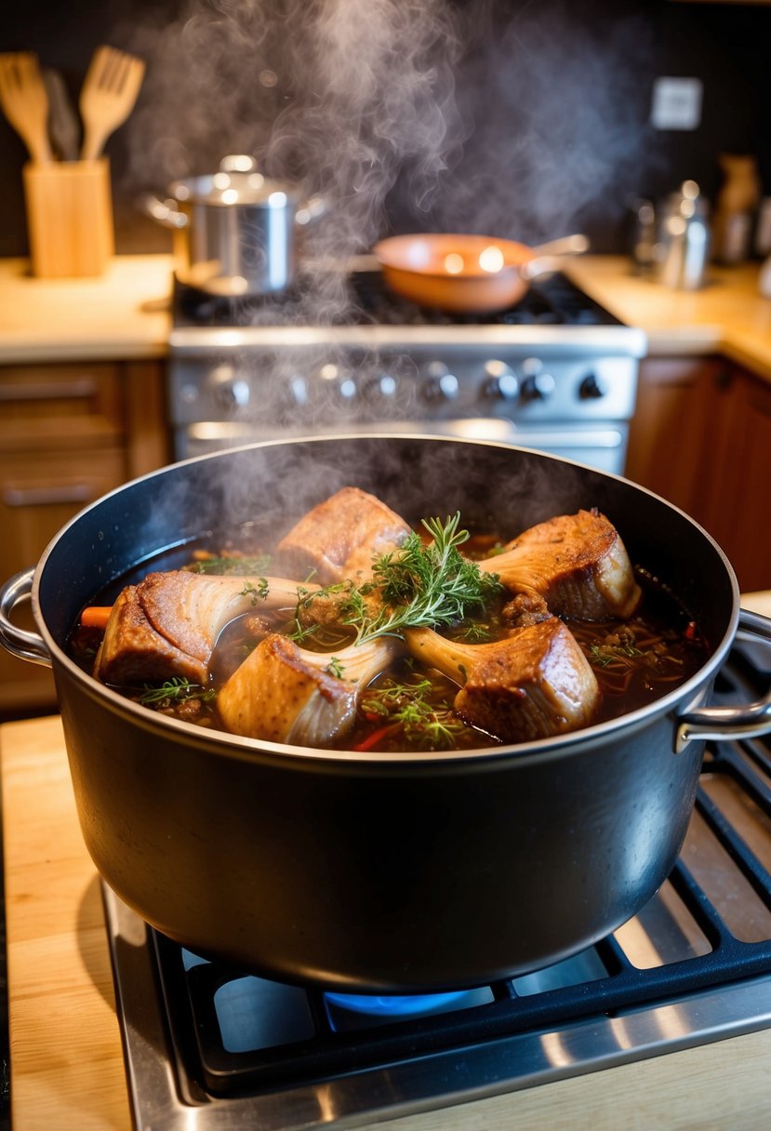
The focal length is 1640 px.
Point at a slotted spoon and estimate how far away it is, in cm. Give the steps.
Position in the image: (108, 96)
Edges: (87, 160), (122, 51)
Span in pixels = √((122 - 87)² + (160 - 51)²) = 114 px
True span ≈ 18.5 cm
Depth = focal length × true span / span in pixels = 1640 × 18.5 / 114 = 266.1 cm
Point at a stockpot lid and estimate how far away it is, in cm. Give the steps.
Position in the image: (235, 187)
Edges: (169, 186), (297, 188)
Span in pixels = √((297 - 169)² + (188 - 186)²) = 128 px
True span ≈ 20.3 cm
Depth = focal length × true span / span in pixels = 1640 × 20.3 / 128 = 260.1 cm
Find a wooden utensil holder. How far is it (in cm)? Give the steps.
Position in the image: (69, 218)
Edges: (67, 162), (72, 277)
Span in pixels = √((72 - 67)² + (277 - 162)²) = 115 px
True span ≈ 18.6 cm
Depth = focal length × true span / span in pixels = 1640 × 18.6 / 115 = 265.3 cm
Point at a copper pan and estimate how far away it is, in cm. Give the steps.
Position in the image: (467, 270)
Edges: (383, 272), (587, 246)
Span in pixels = √((587 - 383)² + (272 - 246)²) = 206 px
True span ≈ 32.2 cm
Depth = focal length × true span / span in pixels = 1640 × 32.2 / 206 = 256.3 cm
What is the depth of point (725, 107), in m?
2.93
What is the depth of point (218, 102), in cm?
273.9
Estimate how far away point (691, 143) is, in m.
2.95
